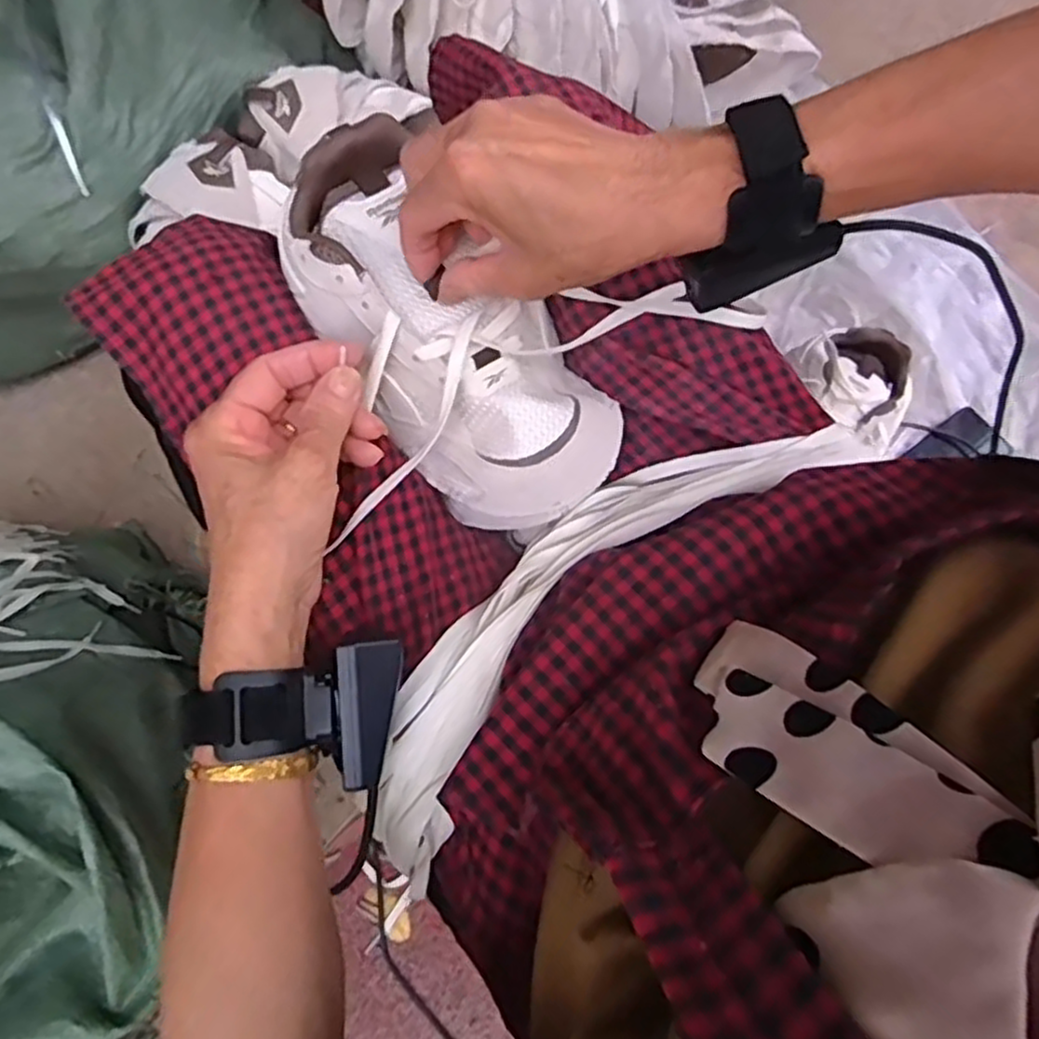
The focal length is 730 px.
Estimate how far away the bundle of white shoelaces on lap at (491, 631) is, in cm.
39.9
